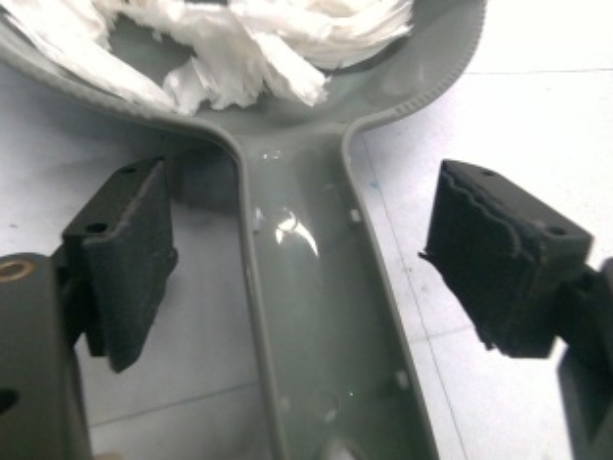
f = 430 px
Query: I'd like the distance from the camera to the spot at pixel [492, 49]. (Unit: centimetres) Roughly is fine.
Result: Roughly 18 centimetres.
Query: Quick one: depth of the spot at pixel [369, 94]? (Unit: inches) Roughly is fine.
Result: Maybe 5 inches.
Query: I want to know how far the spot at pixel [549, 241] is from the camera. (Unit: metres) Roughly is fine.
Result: That's 0.07 metres.
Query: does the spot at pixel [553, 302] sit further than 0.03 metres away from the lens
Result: yes
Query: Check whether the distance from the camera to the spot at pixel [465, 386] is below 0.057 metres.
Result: no
